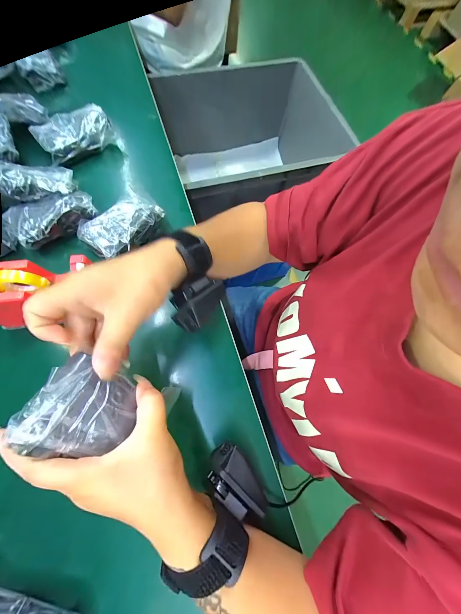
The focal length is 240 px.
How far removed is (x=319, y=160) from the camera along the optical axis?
566 millimetres

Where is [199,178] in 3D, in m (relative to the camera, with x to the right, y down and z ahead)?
(-0.127, -0.532, 0.983)

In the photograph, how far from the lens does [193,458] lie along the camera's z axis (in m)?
0.280

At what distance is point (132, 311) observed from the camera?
184mm

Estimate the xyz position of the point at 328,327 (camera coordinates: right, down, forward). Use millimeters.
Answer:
(104, 22, 253)

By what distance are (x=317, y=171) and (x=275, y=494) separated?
65.6 cm

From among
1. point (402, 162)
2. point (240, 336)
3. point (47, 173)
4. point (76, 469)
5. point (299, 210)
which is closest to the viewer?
point (76, 469)

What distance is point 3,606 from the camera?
0.207 meters

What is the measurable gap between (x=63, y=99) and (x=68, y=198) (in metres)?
0.323

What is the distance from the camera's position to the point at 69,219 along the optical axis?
33.2 centimetres

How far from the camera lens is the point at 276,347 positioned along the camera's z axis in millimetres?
334

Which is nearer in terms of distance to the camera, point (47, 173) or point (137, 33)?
point (47, 173)

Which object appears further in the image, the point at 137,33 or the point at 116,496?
the point at 137,33

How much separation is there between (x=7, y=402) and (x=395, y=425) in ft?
1.733

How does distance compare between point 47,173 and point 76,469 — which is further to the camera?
point 47,173

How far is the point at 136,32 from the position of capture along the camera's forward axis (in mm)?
761

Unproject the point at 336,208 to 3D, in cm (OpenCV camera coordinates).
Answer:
(9.9, -9.2, 22.4)

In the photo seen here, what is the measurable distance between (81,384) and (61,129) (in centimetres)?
43.2

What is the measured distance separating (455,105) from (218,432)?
15.08 inches

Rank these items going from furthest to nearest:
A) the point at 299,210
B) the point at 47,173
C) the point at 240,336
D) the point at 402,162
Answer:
the point at 240,336
the point at 47,173
the point at 299,210
the point at 402,162

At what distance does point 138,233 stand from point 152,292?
7.29 inches

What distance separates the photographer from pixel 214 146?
1.100 m

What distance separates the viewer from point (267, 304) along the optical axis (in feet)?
1.639
